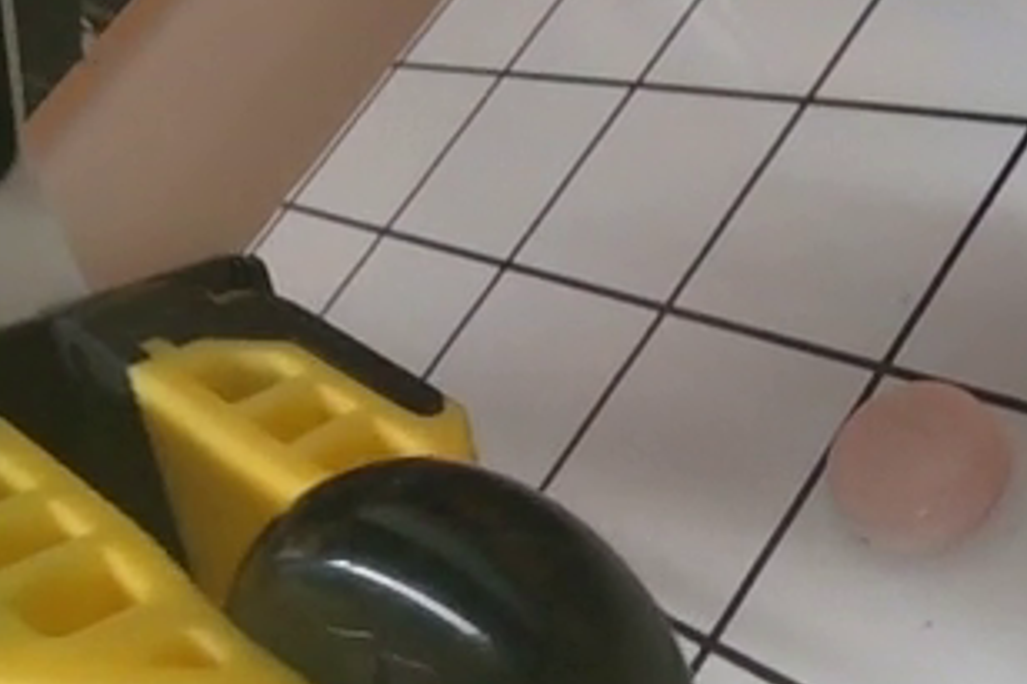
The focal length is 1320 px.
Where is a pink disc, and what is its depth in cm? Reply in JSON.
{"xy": [921, 448], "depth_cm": 35.9}
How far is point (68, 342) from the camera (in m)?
0.167
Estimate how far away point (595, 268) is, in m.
0.519
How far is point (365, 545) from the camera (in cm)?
10.9
